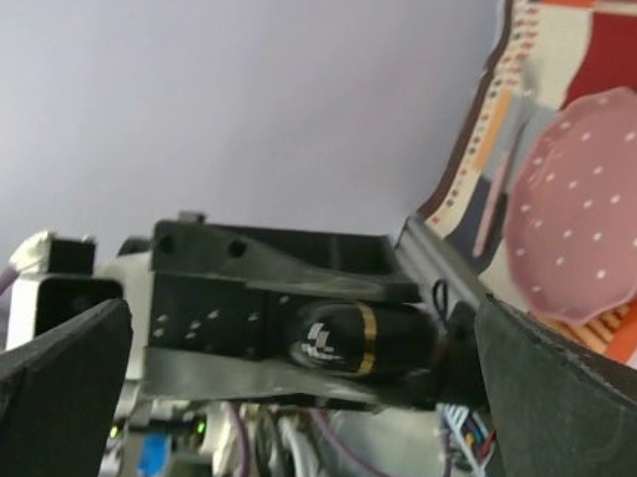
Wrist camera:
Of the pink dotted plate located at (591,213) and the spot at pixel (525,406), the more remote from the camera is the pink dotted plate located at (591,213).
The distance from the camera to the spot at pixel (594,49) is 524mm.
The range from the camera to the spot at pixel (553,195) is 531mm.
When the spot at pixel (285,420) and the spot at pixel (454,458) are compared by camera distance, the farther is the spot at pixel (285,420).
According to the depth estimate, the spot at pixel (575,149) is 512mm from the camera.
